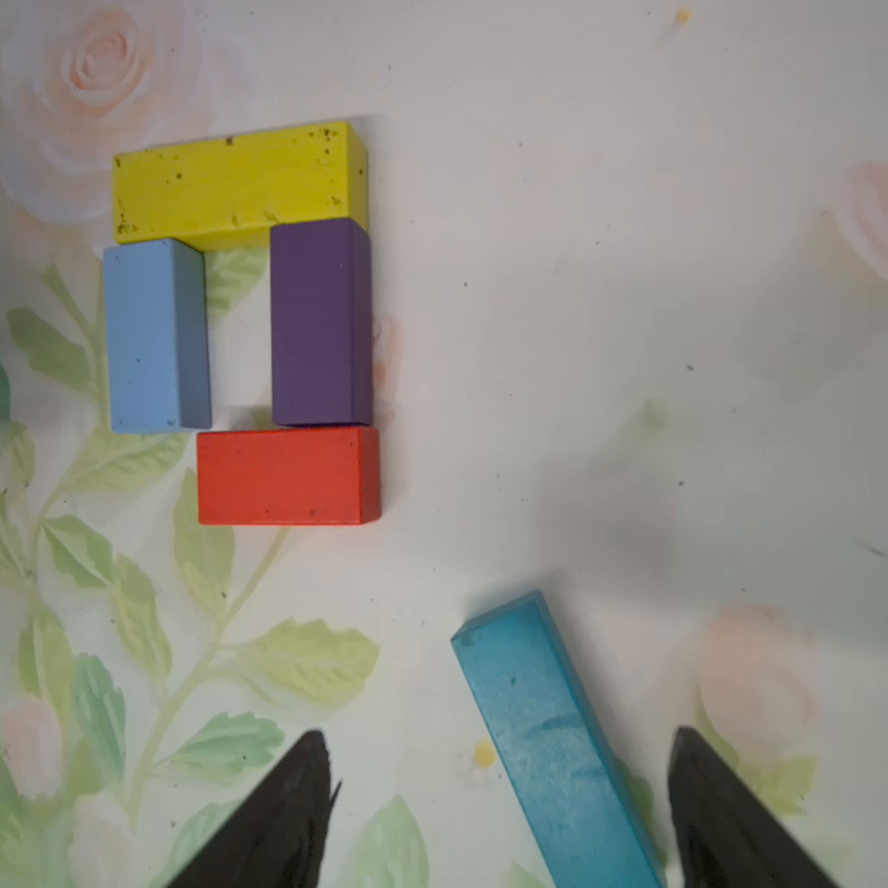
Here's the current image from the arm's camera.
What's the lateral misalignment of the longer blue block at (550, 738) relative to the jaws? [millimetres]
Answer: Best guess: 15 mm right.
I need the approach-axis distance from the fingertips to the longer blue block at (550, 738). [millimetres]
Answer: Roughly 35 mm.
